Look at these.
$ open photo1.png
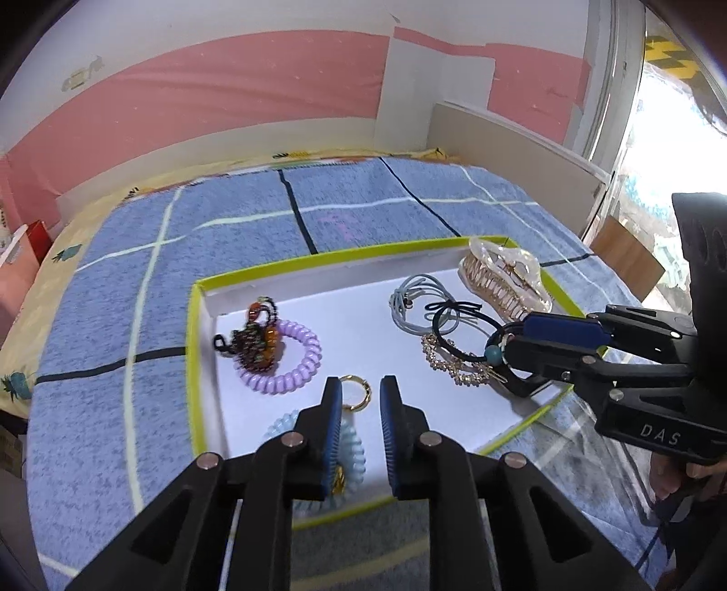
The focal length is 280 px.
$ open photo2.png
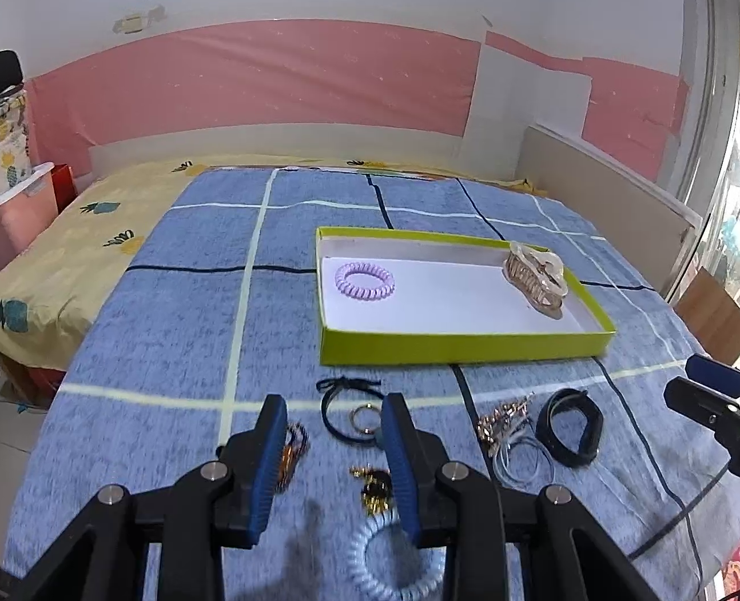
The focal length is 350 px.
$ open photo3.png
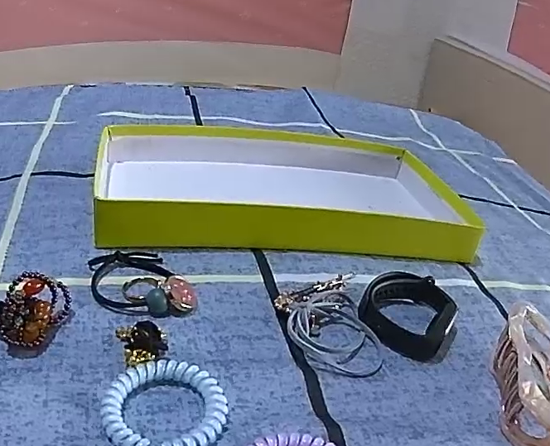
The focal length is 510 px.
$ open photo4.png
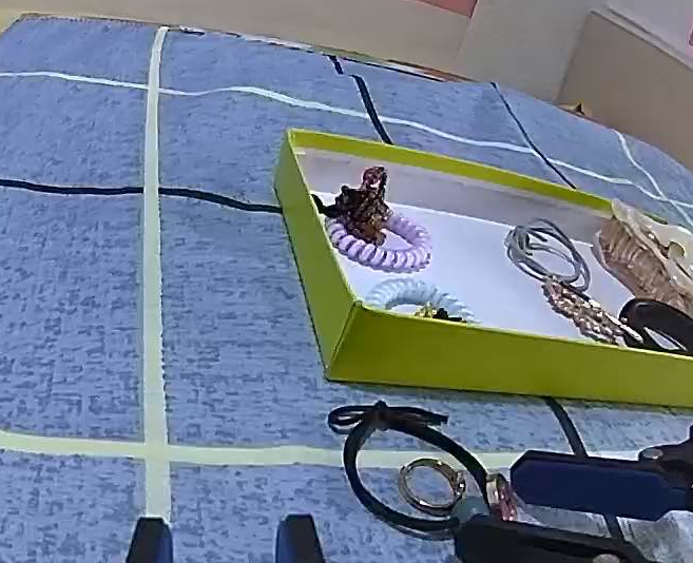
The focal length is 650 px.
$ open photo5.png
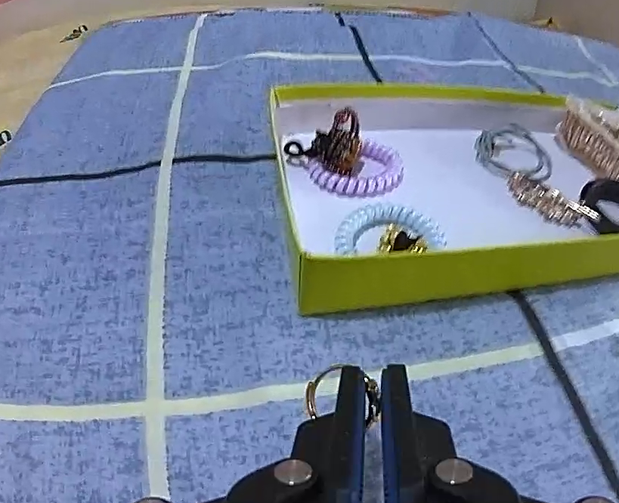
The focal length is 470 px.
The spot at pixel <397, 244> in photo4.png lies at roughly 32.3 cm from the camera.
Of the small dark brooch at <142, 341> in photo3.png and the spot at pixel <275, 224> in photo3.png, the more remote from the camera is the spot at pixel <275, 224> in photo3.png.
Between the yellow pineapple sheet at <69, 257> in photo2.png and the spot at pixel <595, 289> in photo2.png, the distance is 116.2 cm.
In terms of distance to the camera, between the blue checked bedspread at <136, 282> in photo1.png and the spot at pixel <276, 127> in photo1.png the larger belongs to the spot at pixel <276, 127> in photo1.png.
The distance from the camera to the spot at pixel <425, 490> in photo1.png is 6.4 cm.
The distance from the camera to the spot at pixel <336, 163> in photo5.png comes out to 24.6 cm.
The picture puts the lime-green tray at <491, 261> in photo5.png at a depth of 18.1 cm.
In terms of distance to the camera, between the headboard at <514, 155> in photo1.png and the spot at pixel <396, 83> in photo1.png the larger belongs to the spot at pixel <396, 83> in photo1.png.
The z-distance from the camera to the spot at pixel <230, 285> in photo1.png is 17.2 cm.
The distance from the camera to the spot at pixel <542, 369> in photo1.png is 11.5 cm.
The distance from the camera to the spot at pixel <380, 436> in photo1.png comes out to 13.9 cm.
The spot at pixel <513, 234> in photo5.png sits 22.9 cm from the camera.
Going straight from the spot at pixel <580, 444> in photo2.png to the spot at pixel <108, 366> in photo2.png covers 35.2 cm.
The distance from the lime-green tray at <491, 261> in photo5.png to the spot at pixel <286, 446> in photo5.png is 10.9 cm.
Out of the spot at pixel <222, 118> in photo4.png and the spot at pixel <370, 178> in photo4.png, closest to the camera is the spot at pixel <370, 178> in photo4.png.
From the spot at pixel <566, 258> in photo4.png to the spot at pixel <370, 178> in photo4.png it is 14.6 cm.
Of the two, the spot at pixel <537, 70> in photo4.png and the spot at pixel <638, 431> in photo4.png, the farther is the spot at pixel <537, 70> in photo4.png.
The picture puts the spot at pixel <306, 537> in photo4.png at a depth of 10.7 cm.
